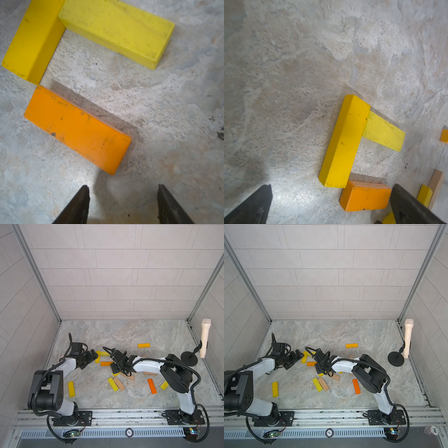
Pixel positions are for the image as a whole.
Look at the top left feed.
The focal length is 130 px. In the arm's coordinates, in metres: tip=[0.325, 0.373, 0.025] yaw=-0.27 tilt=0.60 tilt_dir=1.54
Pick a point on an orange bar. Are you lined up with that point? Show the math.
Orange bar: at (77, 129)
Spot straight below the gripper: (123, 185)
Offset right in the image ~ -0.034 m
Offset up in the image ~ 0.043 m
Image right, in the arm's axes = (cos(yaw), sin(yaw)) = (cos(-0.27), sin(-0.27)) = (0.964, -0.267)
Image up, in the arm's axes = (-sin(yaw), cos(yaw)) = (0.267, 0.964)
Move = offset right * image right + offset up * image up = -0.034 * (0.964, -0.267) + 0.043 * (0.267, 0.964) = (-0.021, 0.051) m
Goal = tip + move = (0.325, 0.373) + (-0.021, 0.051) = (0.304, 0.424) m
Length of the move = sqrt((-0.021)**2 + 0.051**2) = 0.055 m
Lined up (within 0.02 m)? 0.055 >= 0.02, so no
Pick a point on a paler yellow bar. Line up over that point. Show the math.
Paler yellow bar: at (116, 33)
Spot straight below the gripper: (123, 185)
Offset right in the image ~ -0.003 m
Offset up in the image ~ 0.111 m
Image right, in the arm's axes = (cos(yaw), sin(yaw)) = (cos(-0.27), sin(-0.27)) = (0.964, -0.267)
Image up, in the arm's axes = (-sin(yaw), cos(yaw)) = (0.267, 0.964)
Move = offset right * image right + offset up * image up = -0.003 * (0.964, -0.267) + 0.111 * (0.267, 0.964) = (0.027, 0.108) m
Goal = tip + move = (0.325, 0.373) + (0.027, 0.108) = (0.352, 0.481) m
Length of the move = sqrt(0.027**2 + 0.108**2) = 0.111 m
Lined up to begin with (within 0.02 m)? 0.111 >= 0.02, so no
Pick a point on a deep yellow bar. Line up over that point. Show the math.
Deep yellow bar: at (33, 40)
Spot straight below the gripper: (123, 185)
Offset right in the image ~ -0.075 m
Offset up in the image ~ 0.113 m
Image right, in the arm's axes = (cos(yaw), sin(yaw)) = (cos(-0.27), sin(-0.27)) = (0.964, -0.267)
Image up, in the arm's axes = (-sin(yaw), cos(yaw)) = (0.267, 0.964)
Move = offset right * image right + offset up * image up = -0.075 * (0.964, -0.267) + 0.113 * (0.267, 0.964) = (-0.042, 0.129) m
Goal = tip + move = (0.325, 0.373) + (-0.042, 0.129) = (0.283, 0.502) m
Length of the move = sqrt((-0.042)**2 + 0.129**2) = 0.136 m
Lined up to begin with (within 0.02 m)? 0.136 >= 0.02, so no
